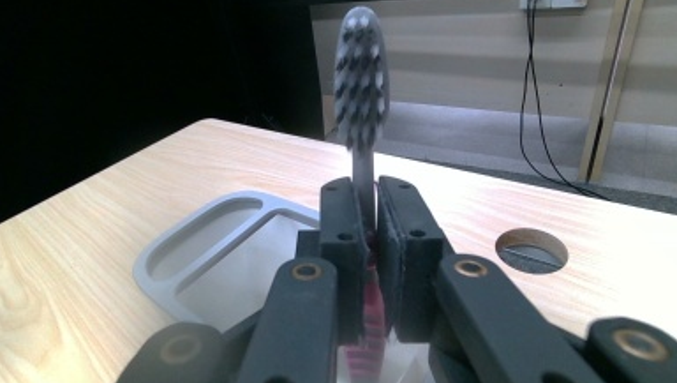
How far away does the toothbrush near (362, 89) sit from the point where this was shot?
[A] 9.1 cm
[B] 5.6 cm
Answer: [A]
How far away does the point at (612, 156) sit from the point where this was shot?
[A] 217.7 cm
[B] 54.3 cm
[C] 137.0 cm
[D] 86.2 cm
Answer: [C]
How far away does the point at (78, 83) sit from the point where this was shot?
[A] 118.0 cm
[B] 197.0 cm
Answer: [A]
How far away does the point at (305, 173) sit from the point where this was shot?
[A] 7.9 cm
[B] 45.1 cm
[C] 25.2 cm
[D] 14.1 cm
Answer: [B]
